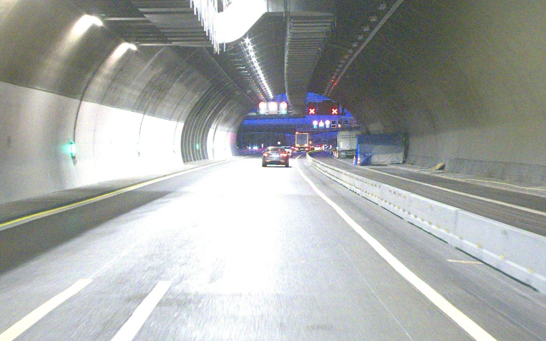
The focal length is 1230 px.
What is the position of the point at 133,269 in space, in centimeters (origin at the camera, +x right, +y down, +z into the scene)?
(-174, 123, 1536)

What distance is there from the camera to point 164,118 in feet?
220

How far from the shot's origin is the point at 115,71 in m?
43.8

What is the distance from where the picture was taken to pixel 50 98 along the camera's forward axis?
3492 centimetres

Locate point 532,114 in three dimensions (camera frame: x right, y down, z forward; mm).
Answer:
(10328, -2196, 48988)

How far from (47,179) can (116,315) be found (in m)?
24.5

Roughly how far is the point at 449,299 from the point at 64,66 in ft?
79.2

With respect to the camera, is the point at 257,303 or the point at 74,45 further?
the point at 74,45

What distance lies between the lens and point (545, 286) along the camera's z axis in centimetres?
1264

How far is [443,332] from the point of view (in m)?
10.1

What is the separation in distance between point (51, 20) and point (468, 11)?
20.3 metres

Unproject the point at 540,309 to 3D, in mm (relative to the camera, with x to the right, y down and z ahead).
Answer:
(2560, 1321, 11791)

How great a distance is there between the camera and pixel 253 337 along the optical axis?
986 cm

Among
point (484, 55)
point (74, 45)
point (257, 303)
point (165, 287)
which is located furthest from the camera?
point (484, 55)

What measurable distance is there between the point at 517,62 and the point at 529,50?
316 cm

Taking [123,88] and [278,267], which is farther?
[123,88]

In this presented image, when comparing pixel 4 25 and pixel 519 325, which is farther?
pixel 4 25

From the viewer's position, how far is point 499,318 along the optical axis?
1115 centimetres

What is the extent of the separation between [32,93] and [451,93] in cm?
3887

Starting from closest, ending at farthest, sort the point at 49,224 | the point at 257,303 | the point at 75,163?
1. the point at 257,303
2. the point at 49,224
3. the point at 75,163

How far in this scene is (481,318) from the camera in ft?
36.5

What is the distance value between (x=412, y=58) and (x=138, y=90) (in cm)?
2159

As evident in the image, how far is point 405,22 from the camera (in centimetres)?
5735
